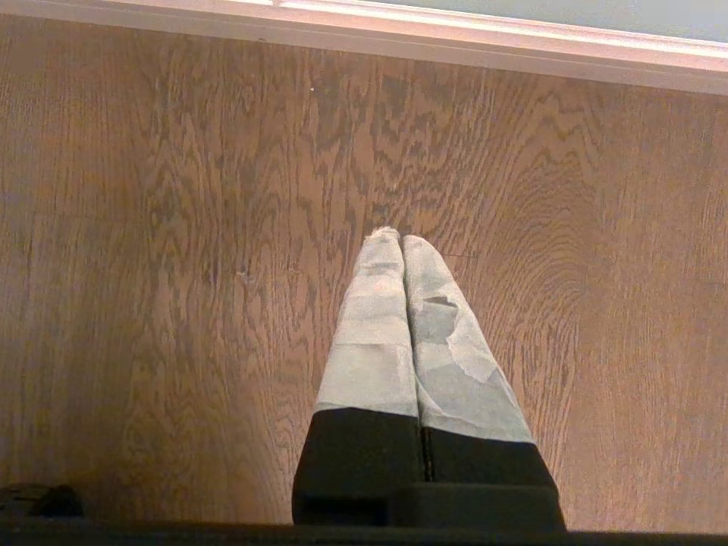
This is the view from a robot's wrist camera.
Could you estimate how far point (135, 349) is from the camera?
57 centimetres

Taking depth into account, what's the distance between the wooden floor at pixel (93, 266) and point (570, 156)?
58 centimetres

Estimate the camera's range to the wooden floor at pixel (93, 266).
56 centimetres

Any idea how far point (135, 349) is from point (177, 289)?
9 centimetres

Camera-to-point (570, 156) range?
58 centimetres

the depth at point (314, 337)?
58 centimetres

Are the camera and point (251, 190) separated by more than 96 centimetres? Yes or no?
No

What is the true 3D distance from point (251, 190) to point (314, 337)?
19 centimetres

